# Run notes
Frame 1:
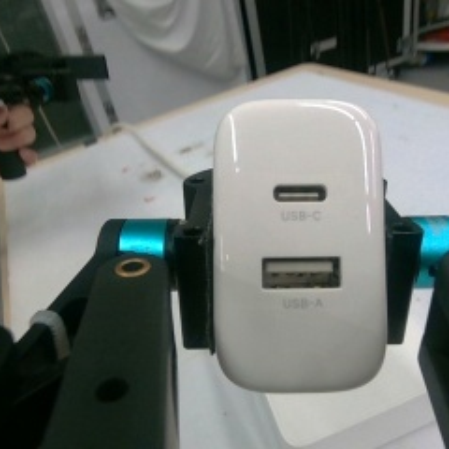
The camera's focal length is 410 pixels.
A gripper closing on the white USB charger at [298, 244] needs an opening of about 3 cm.
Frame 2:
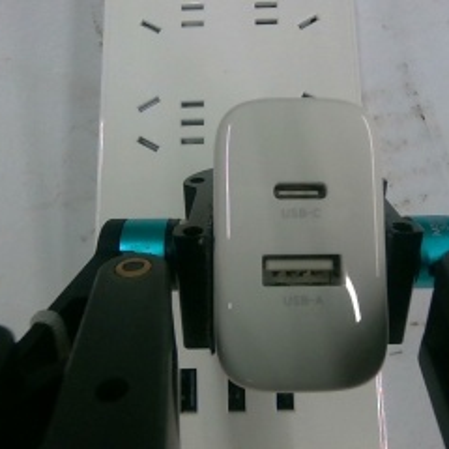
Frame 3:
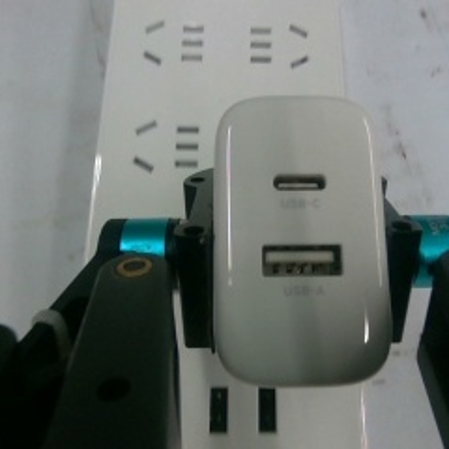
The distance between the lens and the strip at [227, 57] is 15 cm.
